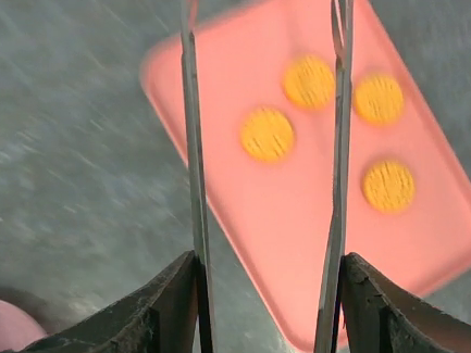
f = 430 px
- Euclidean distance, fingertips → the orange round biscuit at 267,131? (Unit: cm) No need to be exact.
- About 25 centimetres from the orange round biscuit at 267,131.
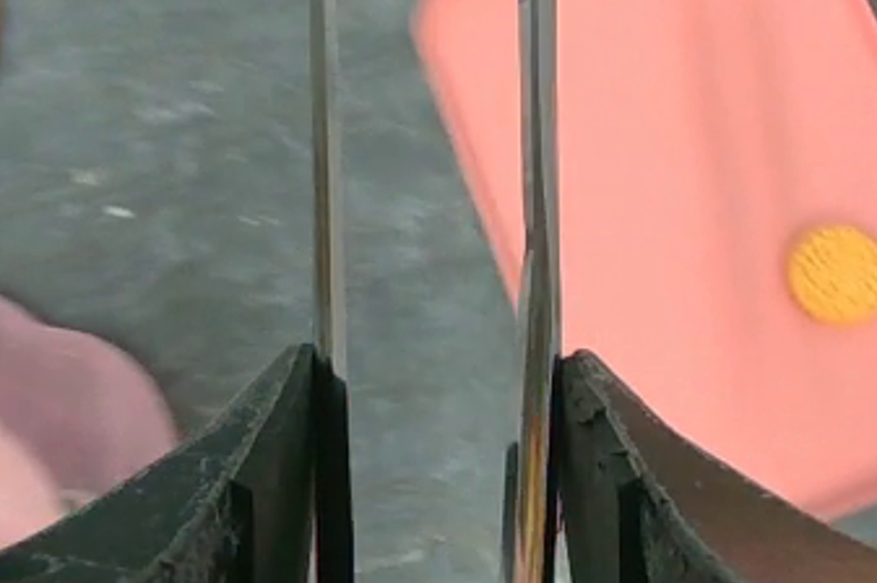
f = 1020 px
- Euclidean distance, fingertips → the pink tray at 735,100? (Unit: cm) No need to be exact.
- About 40 centimetres from the pink tray at 735,100.
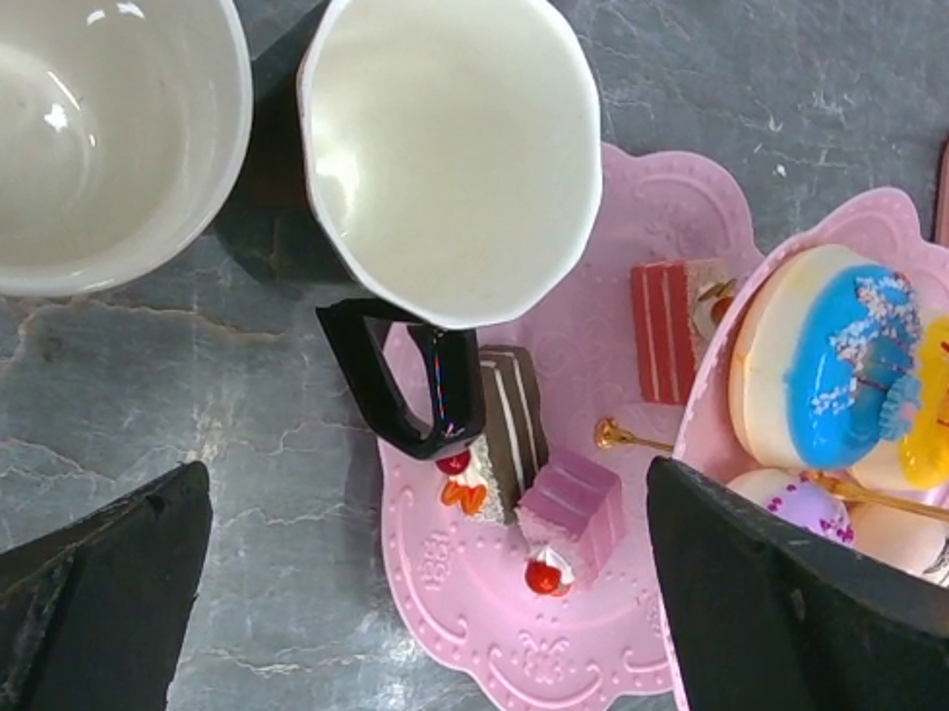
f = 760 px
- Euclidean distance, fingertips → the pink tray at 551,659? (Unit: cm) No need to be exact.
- About 23 centimetres from the pink tray at 551,659.
